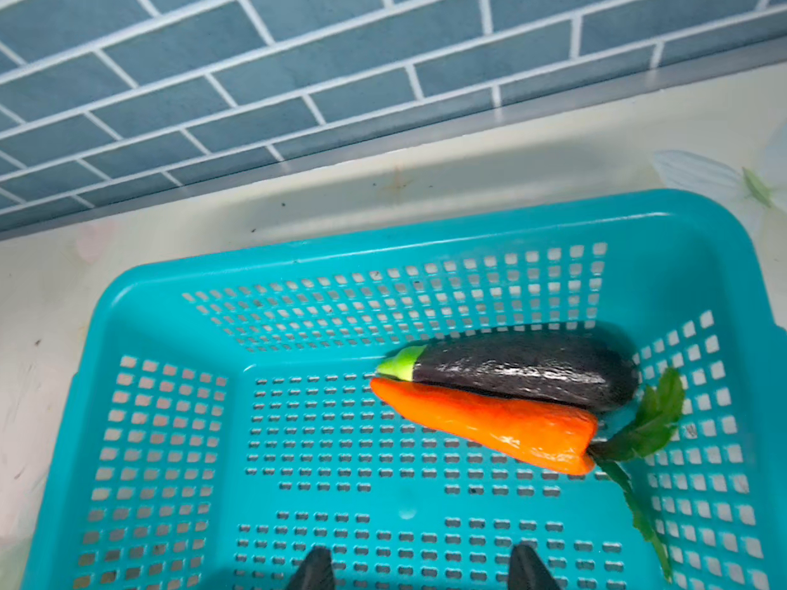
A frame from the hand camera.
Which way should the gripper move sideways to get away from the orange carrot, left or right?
Left.
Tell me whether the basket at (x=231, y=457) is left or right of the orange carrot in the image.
Left.
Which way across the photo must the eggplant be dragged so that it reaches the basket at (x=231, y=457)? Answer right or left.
Left.
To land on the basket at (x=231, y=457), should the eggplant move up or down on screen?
Down.
